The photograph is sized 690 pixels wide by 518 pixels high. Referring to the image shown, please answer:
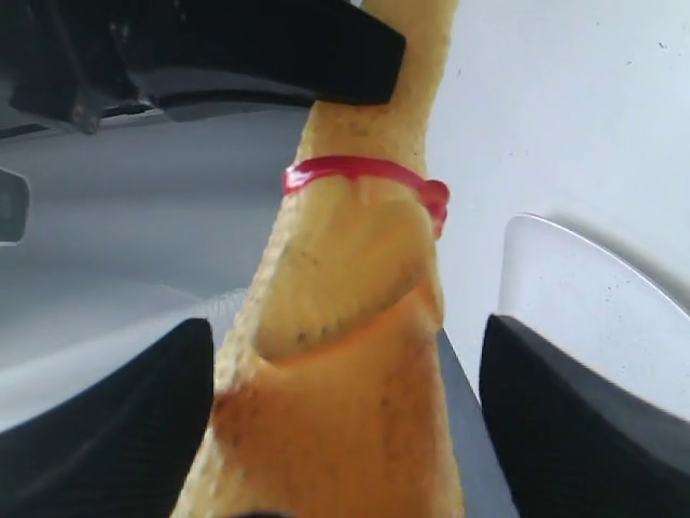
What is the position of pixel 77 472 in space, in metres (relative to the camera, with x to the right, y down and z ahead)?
(-0.030, 0.027, 0.061)

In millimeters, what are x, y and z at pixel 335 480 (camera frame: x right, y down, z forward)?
(-1, 45, 98)

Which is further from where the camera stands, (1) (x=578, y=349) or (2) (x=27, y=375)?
(2) (x=27, y=375)

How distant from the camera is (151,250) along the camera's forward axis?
2.796ft

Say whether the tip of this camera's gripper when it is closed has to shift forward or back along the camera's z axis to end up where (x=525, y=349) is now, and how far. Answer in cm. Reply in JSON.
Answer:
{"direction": "back", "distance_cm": 2.1}

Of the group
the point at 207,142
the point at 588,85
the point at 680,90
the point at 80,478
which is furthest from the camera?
the point at 207,142

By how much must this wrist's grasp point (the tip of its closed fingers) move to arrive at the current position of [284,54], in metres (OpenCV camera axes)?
(-0.015, -0.073, 0.003)

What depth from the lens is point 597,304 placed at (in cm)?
39.4

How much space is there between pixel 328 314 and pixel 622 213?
309 millimetres

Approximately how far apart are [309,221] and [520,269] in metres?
0.390

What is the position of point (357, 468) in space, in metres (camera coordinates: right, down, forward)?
(0.003, 0.044, 0.099)

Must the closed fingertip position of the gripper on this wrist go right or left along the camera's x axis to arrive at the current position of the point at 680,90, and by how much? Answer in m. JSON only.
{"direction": "right", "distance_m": 0.186}

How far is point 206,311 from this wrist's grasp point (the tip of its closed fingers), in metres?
0.711

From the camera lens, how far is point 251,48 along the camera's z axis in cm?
12.1

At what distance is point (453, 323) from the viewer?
0.620 m

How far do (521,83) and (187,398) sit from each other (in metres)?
0.393

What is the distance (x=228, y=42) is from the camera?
120 millimetres

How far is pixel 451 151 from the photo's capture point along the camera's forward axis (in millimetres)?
541

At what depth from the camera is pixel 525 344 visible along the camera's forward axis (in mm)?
101

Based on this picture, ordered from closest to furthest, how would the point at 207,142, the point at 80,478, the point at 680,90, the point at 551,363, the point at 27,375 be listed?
the point at 80,478, the point at 551,363, the point at 680,90, the point at 27,375, the point at 207,142

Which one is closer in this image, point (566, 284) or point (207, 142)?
point (566, 284)

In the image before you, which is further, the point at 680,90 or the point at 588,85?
the point at 588,85

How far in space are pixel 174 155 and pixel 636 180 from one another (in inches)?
31.06

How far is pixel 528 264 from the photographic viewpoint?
45.8 centimetres

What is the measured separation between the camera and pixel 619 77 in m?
0.335

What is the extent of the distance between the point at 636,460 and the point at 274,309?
6.9 centimetres

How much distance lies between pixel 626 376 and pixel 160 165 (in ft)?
2.602
